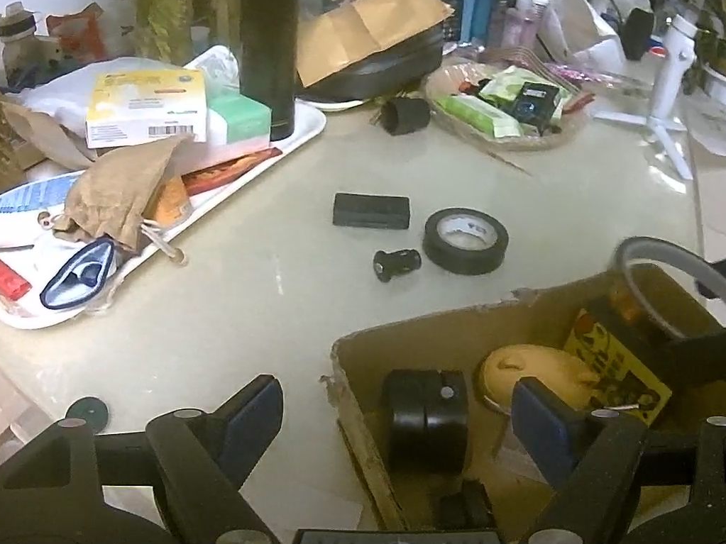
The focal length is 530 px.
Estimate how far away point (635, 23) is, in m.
1.06
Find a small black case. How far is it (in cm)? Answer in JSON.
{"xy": [371, 210], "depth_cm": 46.6}
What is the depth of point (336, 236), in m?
0.46
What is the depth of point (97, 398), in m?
0.29
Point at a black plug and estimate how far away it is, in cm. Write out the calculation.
Position in the image: (396, 263)
Edge pixels: (372, 267), (421, 264)
Size in the image = √((421 - 372)² + (267 - 264)²) = 49 px
Real size ≈ 4.0 cm
Depth = focal length × real size / size in the image = 530 × 4.0 / 49 = 43.3 cm
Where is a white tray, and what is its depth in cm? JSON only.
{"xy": [289, 148], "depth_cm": 53.3}
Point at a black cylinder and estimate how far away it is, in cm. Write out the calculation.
Position in the image: (428, 418)
Edge pixels: (424, 370), (424, 472)
Size in the image = 472 - 370 = 102 px
Real size ≈ 5.3 cm
Depth = focal length × real size / size in the image = 530 × 5.3 / 102 = 27.5 cm
